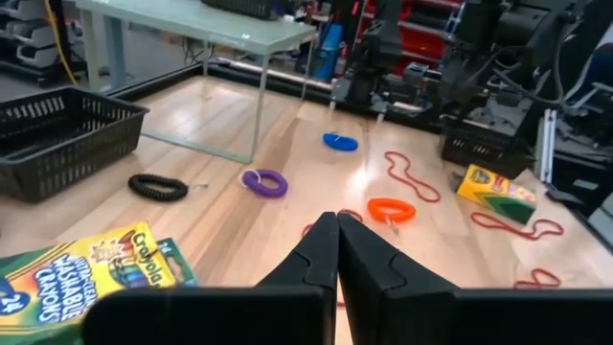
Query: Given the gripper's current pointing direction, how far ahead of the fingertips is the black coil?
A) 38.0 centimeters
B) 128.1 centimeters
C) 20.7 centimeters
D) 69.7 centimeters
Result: C)
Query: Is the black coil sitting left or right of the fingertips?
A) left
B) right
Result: A)
